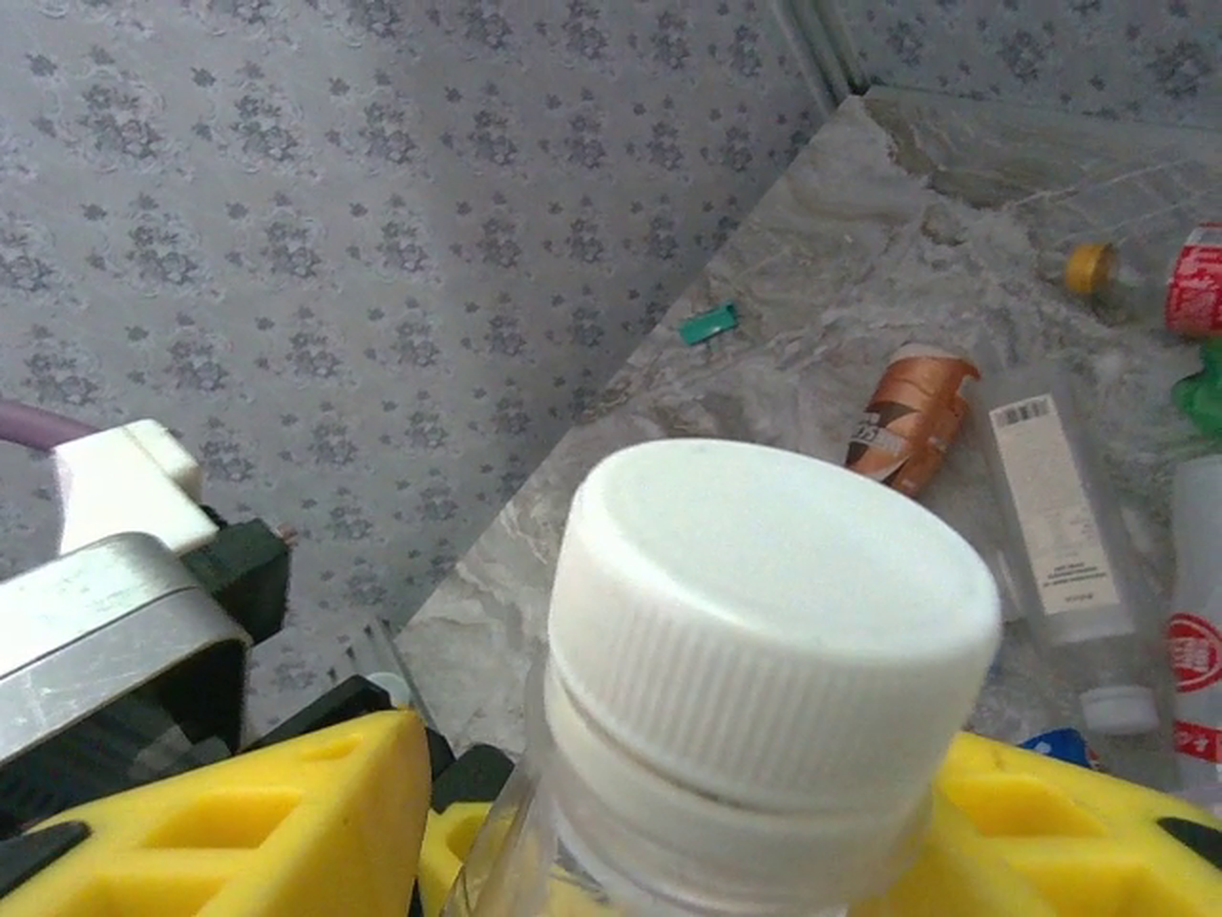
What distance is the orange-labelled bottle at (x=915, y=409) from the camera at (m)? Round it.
Around 0.47 meters.

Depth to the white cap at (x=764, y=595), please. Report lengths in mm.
The white cap at (x=764, y=595) sits about 54 millimeters away.

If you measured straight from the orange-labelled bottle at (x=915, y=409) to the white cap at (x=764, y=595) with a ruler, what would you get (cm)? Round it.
About 45 centimeters.

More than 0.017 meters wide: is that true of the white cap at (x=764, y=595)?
Yes.

